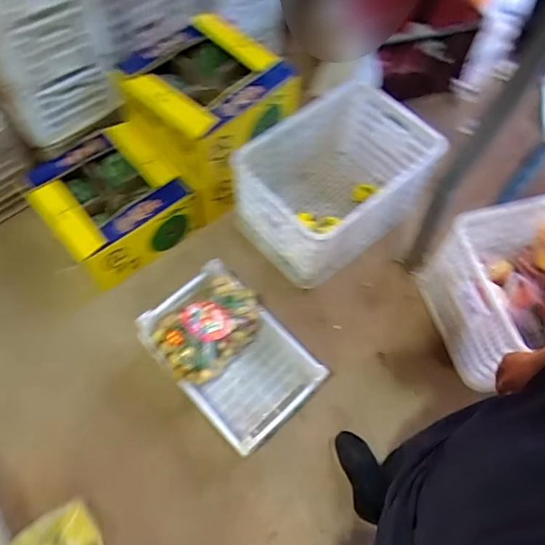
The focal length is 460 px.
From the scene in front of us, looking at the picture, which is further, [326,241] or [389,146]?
[389,146]

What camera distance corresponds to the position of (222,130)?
1331 mm

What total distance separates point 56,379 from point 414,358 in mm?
1126

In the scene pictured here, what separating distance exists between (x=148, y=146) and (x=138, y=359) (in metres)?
0.680

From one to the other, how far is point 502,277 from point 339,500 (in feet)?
2.555

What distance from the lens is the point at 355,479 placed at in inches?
49.58

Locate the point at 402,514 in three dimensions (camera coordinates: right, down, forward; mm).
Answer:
(137, 256, 487)

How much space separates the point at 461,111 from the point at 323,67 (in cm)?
69.1

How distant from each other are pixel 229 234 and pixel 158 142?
419 mm

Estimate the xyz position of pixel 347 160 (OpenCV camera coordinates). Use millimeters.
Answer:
(296, -444, 1830)

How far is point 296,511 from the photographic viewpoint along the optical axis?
4.187ft

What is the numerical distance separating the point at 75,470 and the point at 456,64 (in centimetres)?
205.2

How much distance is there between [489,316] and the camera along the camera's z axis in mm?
1179

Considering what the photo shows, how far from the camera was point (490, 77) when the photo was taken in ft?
6.908

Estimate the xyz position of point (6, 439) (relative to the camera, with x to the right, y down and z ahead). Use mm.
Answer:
(-765, 480, 1307)

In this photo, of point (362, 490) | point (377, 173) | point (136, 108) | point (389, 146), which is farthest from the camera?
point (377, 173)

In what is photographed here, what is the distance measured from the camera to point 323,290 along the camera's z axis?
5.093 feet

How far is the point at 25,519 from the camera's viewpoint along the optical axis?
118.5cm

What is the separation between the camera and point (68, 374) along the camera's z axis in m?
1.425

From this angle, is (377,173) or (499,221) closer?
(499,221)

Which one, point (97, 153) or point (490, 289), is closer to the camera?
point (490, 289)

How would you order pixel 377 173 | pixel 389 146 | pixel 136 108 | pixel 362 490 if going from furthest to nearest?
pixel 377 173 → pixel 389 146 → pixel 136 108 → pixel 362 490

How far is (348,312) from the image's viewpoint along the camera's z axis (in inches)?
59.66
